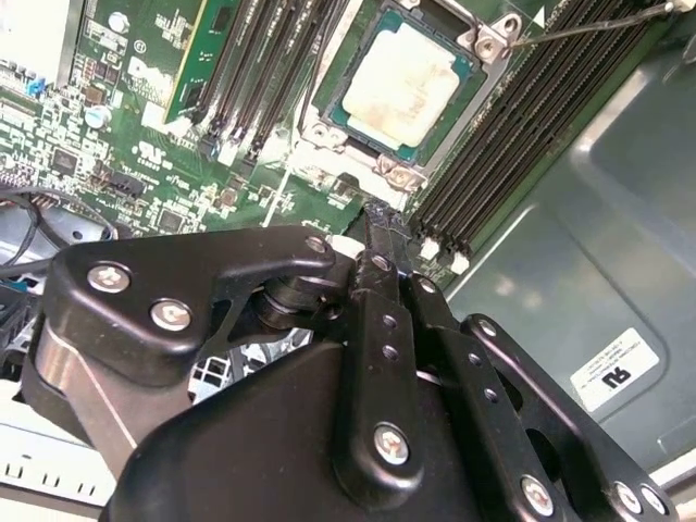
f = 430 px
Between the spot at (533, 456) and the spot at (218, 45), the lens is nearest to the spot at (533, 456).
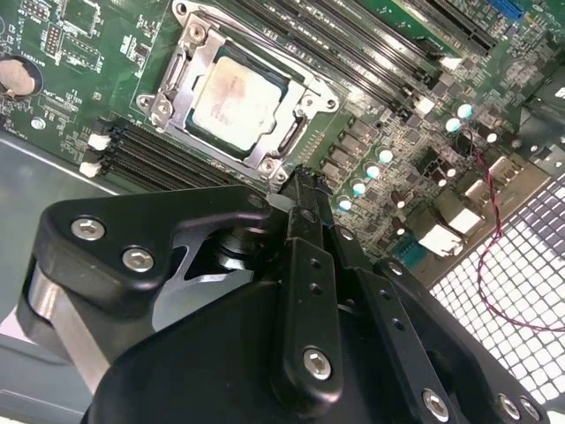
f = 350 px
Between the spot at (380, 66) and the spot at (95, 193), the lens is nearest to the spot at (380, 66).
